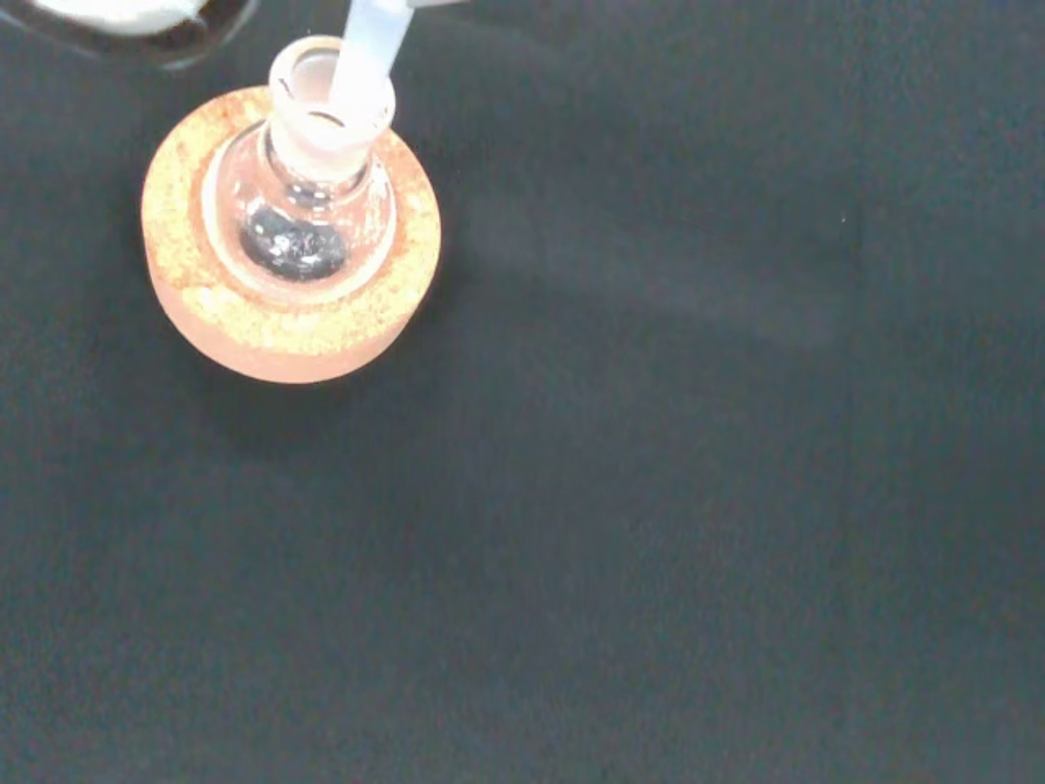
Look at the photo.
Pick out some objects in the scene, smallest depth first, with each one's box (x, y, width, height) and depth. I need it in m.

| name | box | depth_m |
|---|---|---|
| clear glass flask | [201, 36, 196, 268] | 0.250 |
| round cork ring | [142, 88, 299, 296] | 0.264 |
| dark round bowl | [0, 0, 258, 69] | 0.306 |

